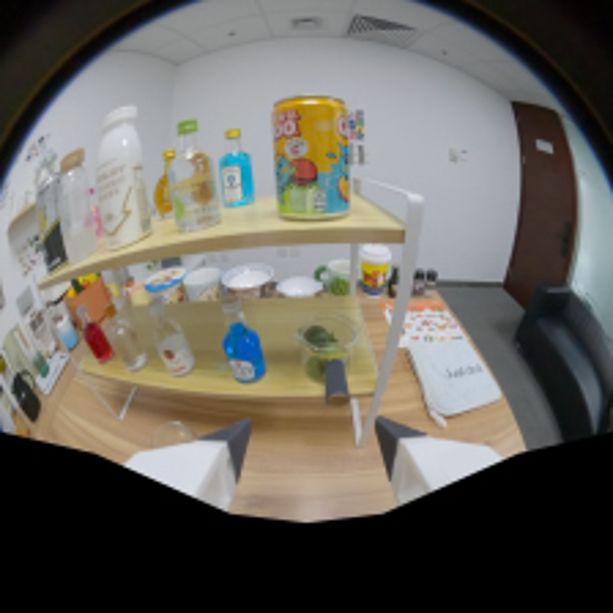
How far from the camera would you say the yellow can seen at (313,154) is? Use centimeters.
~12.9 centimeters

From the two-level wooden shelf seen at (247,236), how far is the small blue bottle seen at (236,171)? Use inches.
~5.1 inches

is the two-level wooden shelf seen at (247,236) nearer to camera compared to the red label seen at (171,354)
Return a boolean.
true

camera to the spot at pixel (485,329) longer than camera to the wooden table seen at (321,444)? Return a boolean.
true

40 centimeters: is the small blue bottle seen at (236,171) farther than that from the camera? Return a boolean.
false

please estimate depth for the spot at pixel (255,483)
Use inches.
~11.0 inches

